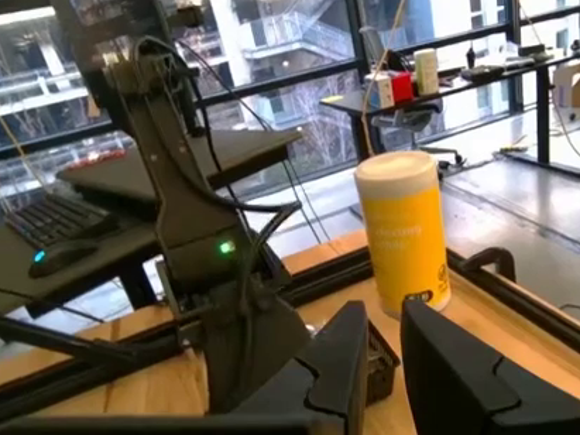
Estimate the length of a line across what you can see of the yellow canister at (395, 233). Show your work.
Real size ≈ 9.5 cm
Endpoints: (369, 237), (441, 227)
Size in the image = √((441 − 369)² + (237 − 227)²) = 73 px
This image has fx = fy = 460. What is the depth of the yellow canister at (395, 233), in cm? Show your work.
Distance from the camera = focal length × real size ÷ size in the image = 460 × 9.5 ÷ 73 = 59.9 cm
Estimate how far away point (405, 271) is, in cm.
60.7
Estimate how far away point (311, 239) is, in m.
2.940
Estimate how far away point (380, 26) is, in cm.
370.7
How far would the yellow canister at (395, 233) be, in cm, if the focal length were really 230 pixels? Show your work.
Distance from the camera = focal length × real size ÷ size in the image = 230 × 9.5 ÷ 73 = 29.9 cm
